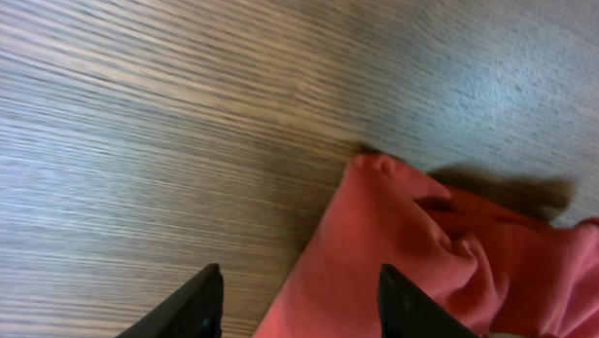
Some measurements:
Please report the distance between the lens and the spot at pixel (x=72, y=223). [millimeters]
145 mm
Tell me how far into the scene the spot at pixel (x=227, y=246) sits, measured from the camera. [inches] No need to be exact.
7 in
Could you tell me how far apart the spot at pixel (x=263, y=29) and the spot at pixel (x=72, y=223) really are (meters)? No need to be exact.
0.12 m
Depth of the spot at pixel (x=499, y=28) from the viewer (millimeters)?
132 mm
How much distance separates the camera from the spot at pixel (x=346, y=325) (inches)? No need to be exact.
5 in
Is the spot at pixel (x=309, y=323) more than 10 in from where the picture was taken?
no
